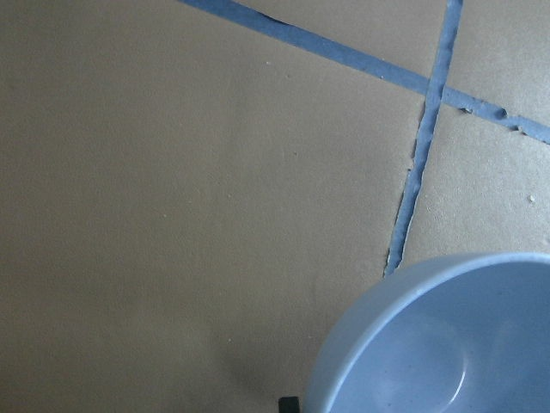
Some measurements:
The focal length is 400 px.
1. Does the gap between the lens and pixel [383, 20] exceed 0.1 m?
yes
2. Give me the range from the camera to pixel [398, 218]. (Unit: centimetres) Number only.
21.7
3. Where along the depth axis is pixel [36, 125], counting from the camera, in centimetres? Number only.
17.4
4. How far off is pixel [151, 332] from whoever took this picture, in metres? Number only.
0.186
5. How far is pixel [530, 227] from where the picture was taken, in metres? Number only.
0.239
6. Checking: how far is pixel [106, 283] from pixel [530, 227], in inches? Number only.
9.4
